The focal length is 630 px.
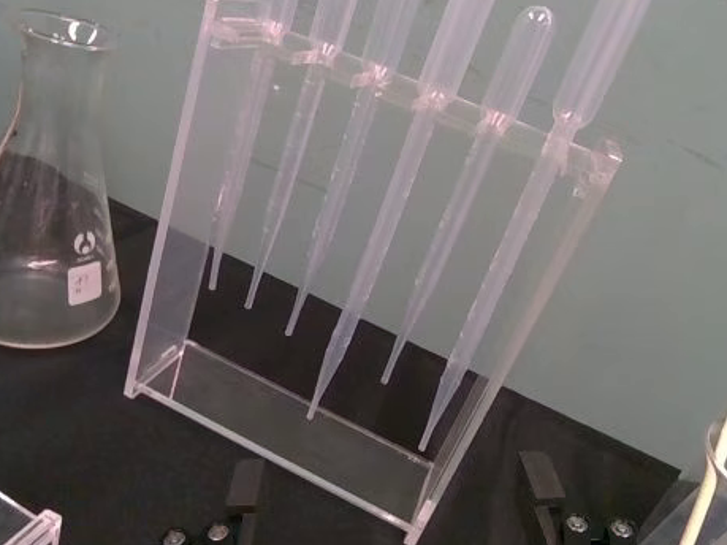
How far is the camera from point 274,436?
12.16 inches

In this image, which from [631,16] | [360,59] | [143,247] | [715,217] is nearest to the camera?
[631,16]

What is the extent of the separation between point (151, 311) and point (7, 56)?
690 mm

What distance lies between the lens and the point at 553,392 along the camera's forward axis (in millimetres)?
693

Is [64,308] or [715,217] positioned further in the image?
[715,217]

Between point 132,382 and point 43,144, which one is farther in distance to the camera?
point 132,382

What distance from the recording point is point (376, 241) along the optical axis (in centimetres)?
25.0

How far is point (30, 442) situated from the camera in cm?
26.3

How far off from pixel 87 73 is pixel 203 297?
0.17 meters

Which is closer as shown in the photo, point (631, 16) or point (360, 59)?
point (631, 16)

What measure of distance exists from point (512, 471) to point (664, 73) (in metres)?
0.40

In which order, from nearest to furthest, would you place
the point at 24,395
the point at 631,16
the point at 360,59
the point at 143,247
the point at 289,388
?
the point at 631,16 → the point at 360,59 → the point at 24,395 → the point at 289,388 → the point at 143,247

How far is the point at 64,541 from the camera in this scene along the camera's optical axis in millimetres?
232

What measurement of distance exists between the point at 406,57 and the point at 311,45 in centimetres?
41.4

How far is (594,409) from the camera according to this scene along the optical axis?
0.69 m

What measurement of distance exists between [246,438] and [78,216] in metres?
0.13

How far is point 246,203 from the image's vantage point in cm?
74.6

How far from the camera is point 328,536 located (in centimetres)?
27.3

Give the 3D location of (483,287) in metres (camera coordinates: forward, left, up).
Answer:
(0.252, -0.048, -0.006)

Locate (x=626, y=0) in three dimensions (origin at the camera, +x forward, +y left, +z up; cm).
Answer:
(19.3, -8.3, 8.5)

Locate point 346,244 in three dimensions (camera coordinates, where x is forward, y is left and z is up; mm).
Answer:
(705, 20, 31)

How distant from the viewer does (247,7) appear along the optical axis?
0.785 ft

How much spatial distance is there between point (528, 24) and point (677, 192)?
451 millimetres
